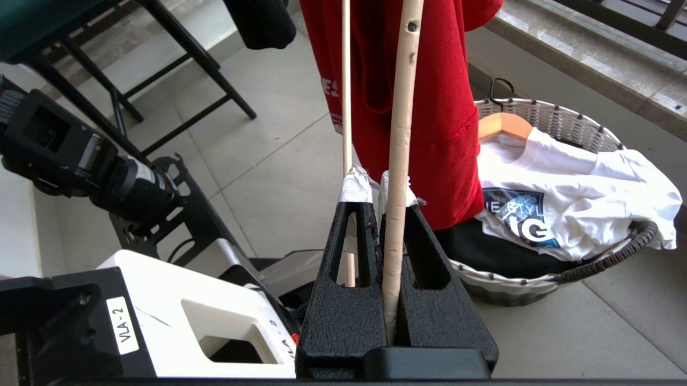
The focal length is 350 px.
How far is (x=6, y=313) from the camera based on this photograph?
20.2 centimetres

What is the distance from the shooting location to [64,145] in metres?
0.42

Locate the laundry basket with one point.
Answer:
[563, 126]

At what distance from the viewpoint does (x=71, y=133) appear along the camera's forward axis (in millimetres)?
425

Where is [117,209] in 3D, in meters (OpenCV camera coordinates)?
(-0.345, 0.023, 0.517)

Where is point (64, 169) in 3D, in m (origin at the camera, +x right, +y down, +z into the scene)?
(-0.347, -0.032, 0.420)

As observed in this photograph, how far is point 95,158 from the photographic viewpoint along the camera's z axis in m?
0.46

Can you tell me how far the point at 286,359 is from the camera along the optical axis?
38.7 cm

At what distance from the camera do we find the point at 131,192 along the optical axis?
0.51 meters

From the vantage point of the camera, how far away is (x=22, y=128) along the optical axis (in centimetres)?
37.4

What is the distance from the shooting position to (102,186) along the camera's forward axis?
480 millimetres
